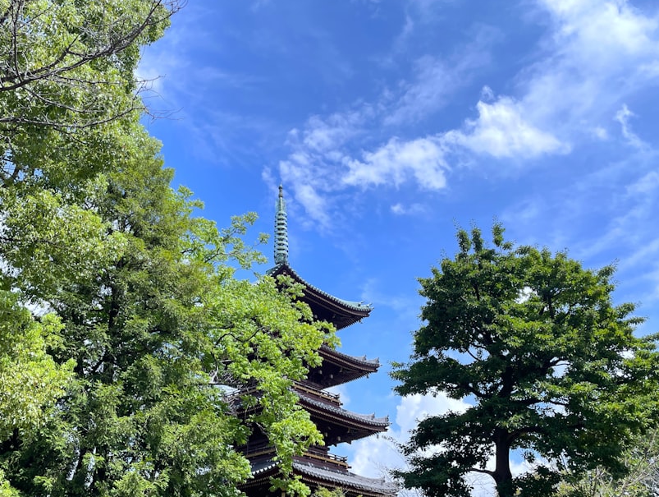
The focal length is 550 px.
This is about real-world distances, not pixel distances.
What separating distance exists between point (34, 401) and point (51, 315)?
234 centimetres

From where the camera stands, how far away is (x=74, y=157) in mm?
6165

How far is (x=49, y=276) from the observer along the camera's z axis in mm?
6398

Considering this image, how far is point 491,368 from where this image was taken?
53.3 ft

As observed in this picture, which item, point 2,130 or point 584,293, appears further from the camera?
point 584,293

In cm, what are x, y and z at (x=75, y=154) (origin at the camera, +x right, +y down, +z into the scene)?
(-290, -107, 613)

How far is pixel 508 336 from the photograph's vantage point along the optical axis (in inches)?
630

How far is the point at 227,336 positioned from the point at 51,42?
774 centimetres

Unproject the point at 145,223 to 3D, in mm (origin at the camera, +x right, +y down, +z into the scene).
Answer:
(-3532, -472, 10441)

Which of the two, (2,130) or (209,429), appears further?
(209,429)

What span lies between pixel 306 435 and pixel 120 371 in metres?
4.87

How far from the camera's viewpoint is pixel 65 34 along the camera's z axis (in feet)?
18.9

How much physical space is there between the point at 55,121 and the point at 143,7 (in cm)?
306

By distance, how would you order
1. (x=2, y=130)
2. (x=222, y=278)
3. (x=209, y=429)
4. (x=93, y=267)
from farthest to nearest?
(x=222, y=278), (x=209, y=429), (x=93, y=267), (x=2, y=130)

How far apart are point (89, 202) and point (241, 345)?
170 inches

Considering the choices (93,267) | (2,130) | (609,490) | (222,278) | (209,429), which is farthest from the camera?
(609,490)

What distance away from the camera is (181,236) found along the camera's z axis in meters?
11.8

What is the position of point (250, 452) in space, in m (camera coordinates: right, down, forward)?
(-2.71, 6.94, 18.99)

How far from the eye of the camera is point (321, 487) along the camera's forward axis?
56.8 feet

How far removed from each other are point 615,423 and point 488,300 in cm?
449

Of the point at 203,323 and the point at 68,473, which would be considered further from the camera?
the point at 203,323

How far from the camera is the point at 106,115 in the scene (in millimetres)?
5697

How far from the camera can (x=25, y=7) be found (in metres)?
4.74
